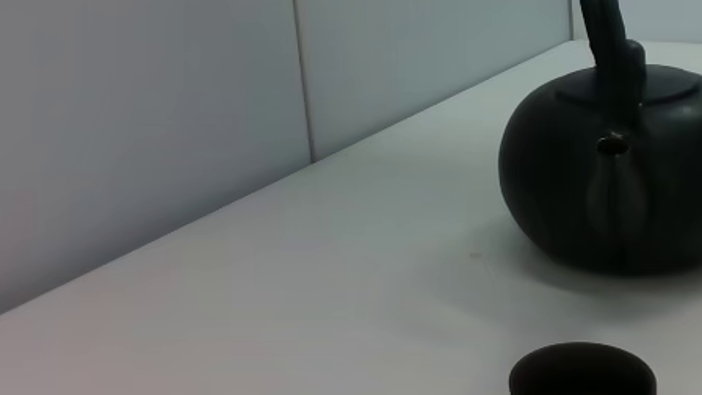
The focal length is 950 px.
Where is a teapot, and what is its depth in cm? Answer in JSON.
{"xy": [632, 162], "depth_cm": 43.3}
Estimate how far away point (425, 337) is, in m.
0.430
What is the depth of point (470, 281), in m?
0.480
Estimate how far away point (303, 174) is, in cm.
66.2
